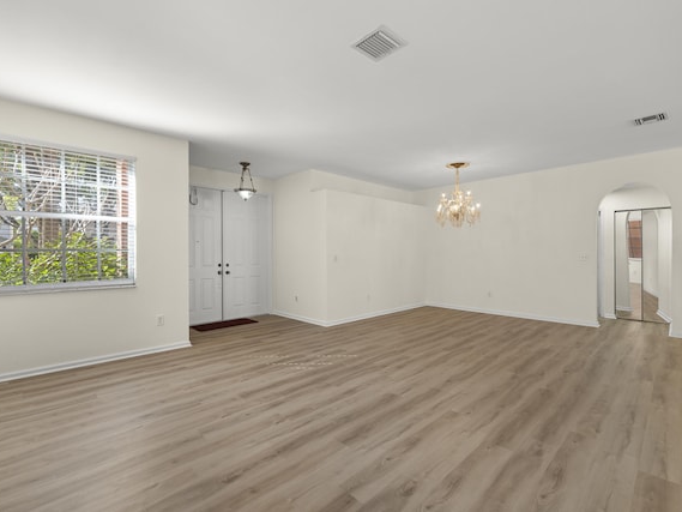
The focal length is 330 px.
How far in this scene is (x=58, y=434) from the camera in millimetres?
2457

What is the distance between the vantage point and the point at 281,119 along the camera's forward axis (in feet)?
13.0

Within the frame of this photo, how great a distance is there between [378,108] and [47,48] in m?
2.89

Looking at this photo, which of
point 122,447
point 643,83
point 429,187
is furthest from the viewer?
point 429,187

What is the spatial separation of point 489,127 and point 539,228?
3157 mm

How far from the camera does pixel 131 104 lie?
140 inches

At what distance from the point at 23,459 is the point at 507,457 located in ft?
10.3

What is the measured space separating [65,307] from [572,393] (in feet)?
17.7

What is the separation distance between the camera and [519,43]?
97.8 inches

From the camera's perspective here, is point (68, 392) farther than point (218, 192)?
No

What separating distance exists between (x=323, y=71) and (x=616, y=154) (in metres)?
5.22

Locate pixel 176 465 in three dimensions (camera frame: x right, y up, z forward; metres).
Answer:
(-1.02, -1.31, 2.07)

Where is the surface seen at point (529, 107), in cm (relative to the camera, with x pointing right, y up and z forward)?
(207, 163, 358)

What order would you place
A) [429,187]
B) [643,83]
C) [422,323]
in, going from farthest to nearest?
1. [429,187]
2. [422,323]
3. [643,83]

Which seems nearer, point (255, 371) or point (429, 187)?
point (255, 371)

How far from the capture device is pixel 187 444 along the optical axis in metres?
2.31

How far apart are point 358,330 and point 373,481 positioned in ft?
12.1

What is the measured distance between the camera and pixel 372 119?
13.0 ft

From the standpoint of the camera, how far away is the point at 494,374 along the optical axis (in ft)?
11.6

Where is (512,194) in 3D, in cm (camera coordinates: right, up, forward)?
(354, 126, 673)

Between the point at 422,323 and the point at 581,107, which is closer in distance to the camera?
the point at 581,107

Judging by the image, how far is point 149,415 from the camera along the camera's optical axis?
8.97ft

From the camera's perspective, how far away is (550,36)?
2.40m
